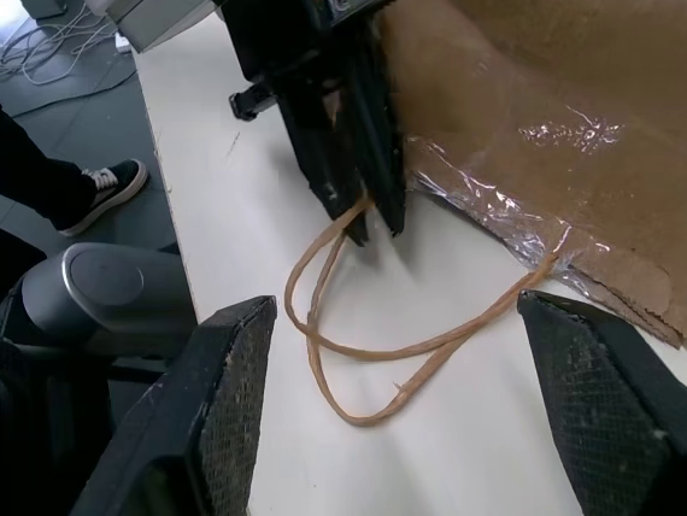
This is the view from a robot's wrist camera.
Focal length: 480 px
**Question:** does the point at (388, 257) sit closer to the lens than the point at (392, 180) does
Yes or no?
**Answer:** no

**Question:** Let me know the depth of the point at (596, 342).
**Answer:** 0.072 metres

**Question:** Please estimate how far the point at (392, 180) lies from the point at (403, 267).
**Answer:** 0.044 metres

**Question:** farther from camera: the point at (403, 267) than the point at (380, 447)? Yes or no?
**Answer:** yes

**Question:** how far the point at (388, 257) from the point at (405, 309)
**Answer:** 0.026 metres

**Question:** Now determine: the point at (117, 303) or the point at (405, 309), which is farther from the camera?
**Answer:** the point at (117, 303)

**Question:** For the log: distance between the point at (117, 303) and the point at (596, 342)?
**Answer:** 0.363 metres

